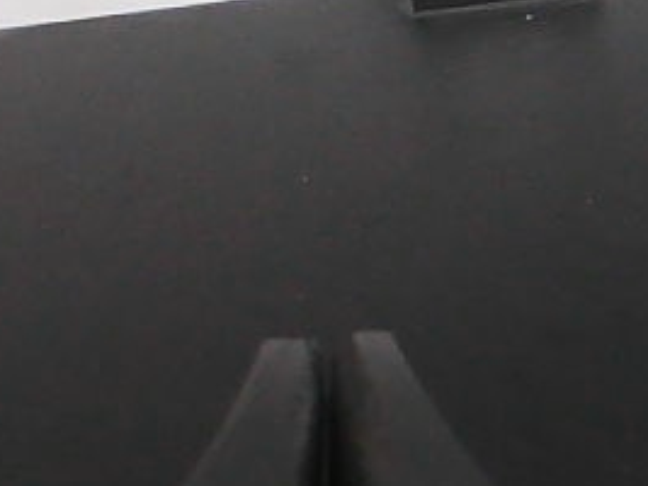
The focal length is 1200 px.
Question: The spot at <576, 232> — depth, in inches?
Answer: 23.9 in

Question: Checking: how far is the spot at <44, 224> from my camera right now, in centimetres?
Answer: 69.4 cm

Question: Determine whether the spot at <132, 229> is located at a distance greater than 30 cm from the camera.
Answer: Yes

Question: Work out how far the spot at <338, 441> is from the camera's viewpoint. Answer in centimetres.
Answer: 10.2 cm

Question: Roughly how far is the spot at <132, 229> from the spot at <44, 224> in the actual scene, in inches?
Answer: 2.2 in

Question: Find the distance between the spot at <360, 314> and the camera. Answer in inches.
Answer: 22.5 in

